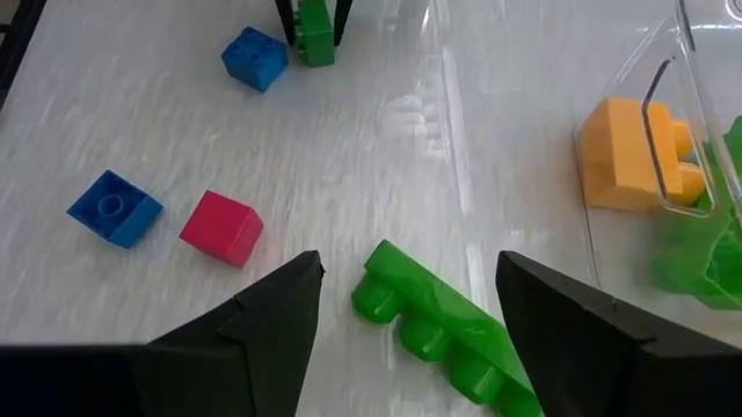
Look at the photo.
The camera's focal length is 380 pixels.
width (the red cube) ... 3.8 cm
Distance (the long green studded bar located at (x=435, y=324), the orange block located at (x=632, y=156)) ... 15.7 cm
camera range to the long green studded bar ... 19.0 cm
